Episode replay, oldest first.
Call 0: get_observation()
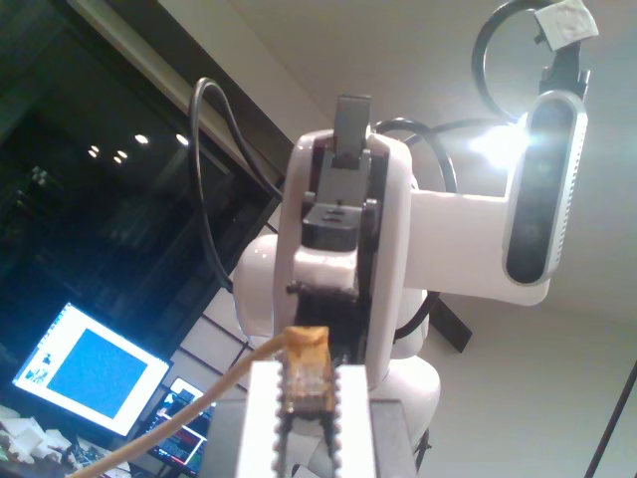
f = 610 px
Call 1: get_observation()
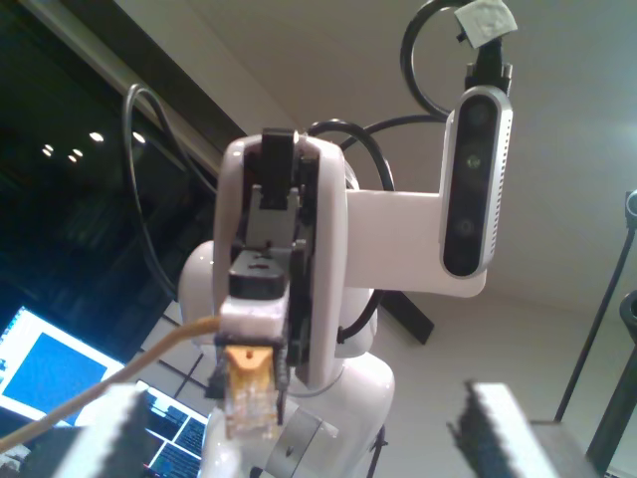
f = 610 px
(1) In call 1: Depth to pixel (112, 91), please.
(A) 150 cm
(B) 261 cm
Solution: (B) 261 cm
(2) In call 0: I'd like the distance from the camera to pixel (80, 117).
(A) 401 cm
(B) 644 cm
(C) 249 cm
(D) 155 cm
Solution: (C) 249 cm
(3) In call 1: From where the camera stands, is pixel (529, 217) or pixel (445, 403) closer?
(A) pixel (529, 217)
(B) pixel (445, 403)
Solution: (A) pixel (529, 217)
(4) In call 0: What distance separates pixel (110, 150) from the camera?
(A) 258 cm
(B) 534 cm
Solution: (A) 258 cm
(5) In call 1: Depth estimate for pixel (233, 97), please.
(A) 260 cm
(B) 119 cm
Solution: (A) 260 cm
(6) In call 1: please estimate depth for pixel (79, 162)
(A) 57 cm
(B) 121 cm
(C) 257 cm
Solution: (C) 257 cm
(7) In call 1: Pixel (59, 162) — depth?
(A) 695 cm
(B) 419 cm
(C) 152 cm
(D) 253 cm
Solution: (D) 253 cm
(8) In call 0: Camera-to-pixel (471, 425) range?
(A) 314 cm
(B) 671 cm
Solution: (A) 314 cm
